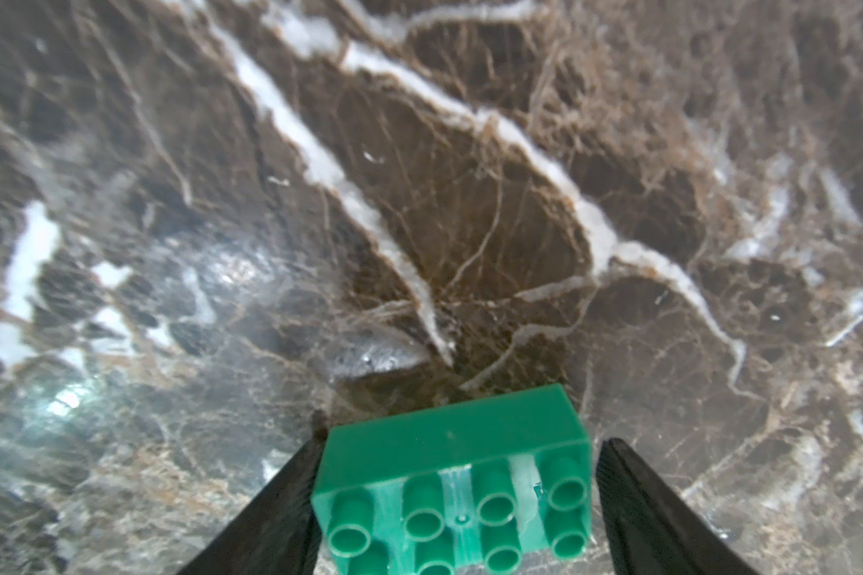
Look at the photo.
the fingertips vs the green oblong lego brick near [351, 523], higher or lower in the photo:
higher
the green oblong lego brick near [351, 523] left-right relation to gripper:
left
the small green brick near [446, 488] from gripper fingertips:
18 mm
